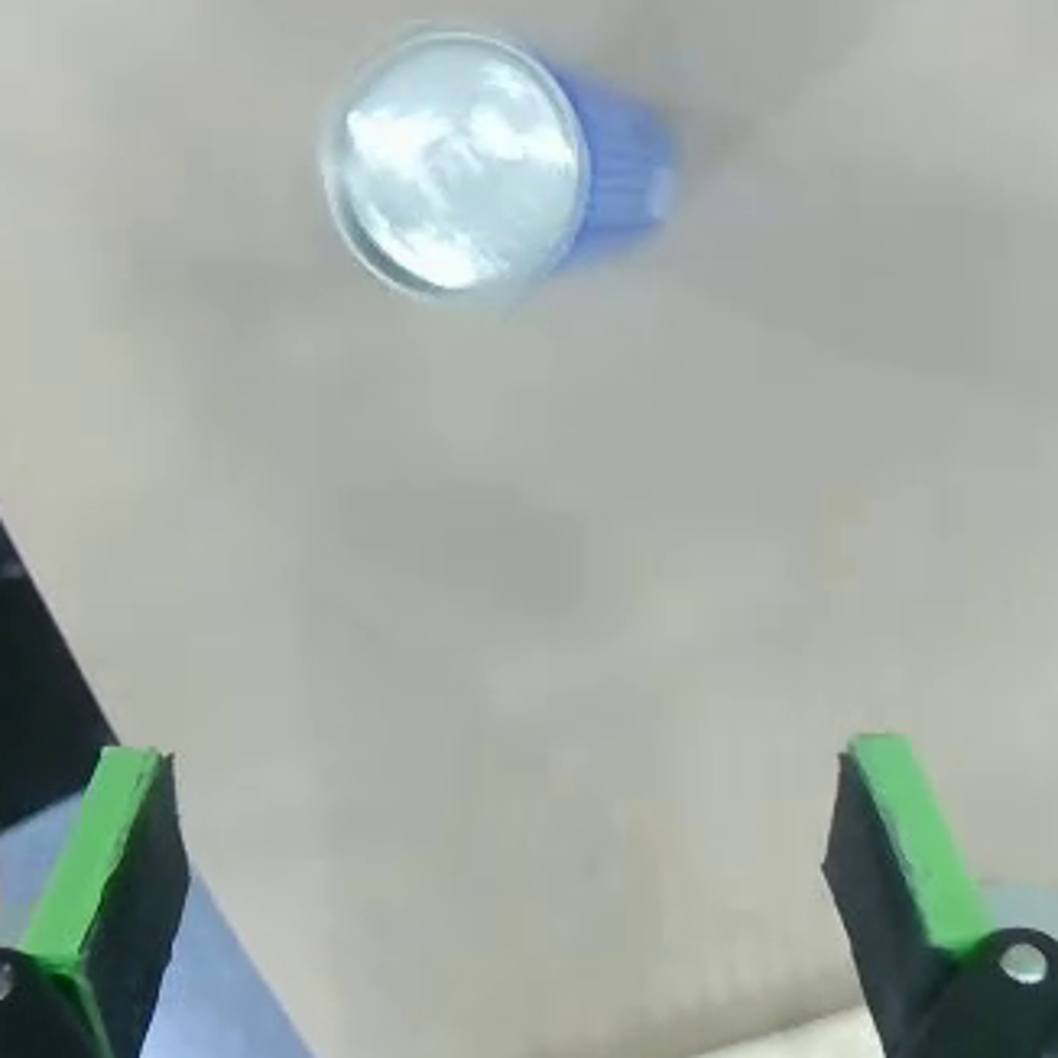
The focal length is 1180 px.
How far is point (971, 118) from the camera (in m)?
0.296
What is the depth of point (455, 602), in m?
0.381
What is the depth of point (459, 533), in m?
0.375
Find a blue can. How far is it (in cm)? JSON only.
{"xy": [485, 167], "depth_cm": 20.5}
